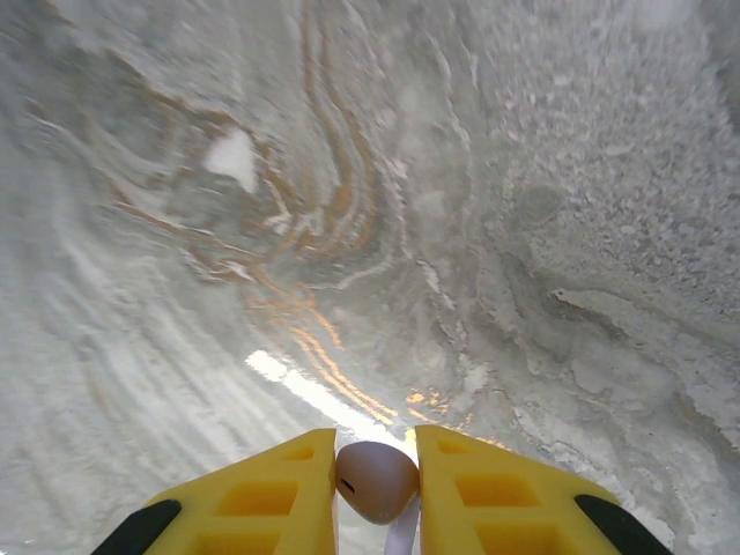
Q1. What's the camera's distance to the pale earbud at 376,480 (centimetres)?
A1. 8.5 centimetres

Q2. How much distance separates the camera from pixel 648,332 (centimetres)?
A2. 11.6 centimetres

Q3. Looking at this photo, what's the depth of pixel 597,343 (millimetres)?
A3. 120 millimetres

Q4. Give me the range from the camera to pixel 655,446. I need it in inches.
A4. 4.6 inches

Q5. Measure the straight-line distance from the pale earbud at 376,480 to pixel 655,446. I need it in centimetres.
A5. 8.1 centimetres

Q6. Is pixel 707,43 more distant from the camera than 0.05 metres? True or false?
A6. true

